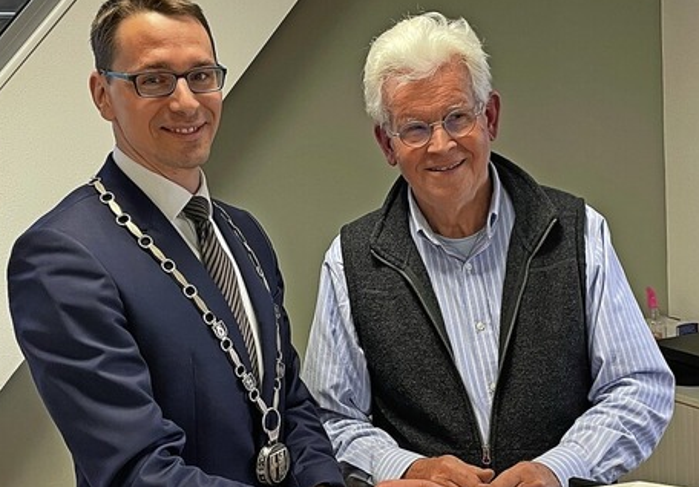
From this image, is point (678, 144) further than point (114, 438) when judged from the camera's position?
Yes

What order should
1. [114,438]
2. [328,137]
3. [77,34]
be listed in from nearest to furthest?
[114,438]
[77,34]
[328,137]

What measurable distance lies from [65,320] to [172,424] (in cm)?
18

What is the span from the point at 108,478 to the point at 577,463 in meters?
0.79

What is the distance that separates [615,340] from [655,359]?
8cm

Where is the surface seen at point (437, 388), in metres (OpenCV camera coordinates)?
(0.15, 0.24, 1.80)

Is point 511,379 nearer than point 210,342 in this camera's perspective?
No

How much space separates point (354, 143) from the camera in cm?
293

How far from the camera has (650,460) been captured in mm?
2985

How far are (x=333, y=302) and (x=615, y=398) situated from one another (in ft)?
1.67

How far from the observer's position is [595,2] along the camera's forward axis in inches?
124

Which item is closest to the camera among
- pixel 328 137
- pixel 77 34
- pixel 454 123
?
pixel 454 123

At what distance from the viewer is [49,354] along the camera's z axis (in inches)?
50.4

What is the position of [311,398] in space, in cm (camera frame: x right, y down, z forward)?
(-6, 24, 166)

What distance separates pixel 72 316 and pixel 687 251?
2.40 m

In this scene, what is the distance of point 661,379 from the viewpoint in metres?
1.83

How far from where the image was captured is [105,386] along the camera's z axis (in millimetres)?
1257

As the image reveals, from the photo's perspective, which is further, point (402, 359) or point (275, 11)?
point (275, 11)

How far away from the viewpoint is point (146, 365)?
132 centimetres

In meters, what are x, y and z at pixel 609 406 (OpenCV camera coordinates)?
(0.43, 0.27, 1.77)

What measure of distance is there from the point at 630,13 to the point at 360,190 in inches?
39.8

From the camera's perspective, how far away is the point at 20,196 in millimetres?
2355

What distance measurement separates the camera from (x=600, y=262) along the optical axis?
1.84m
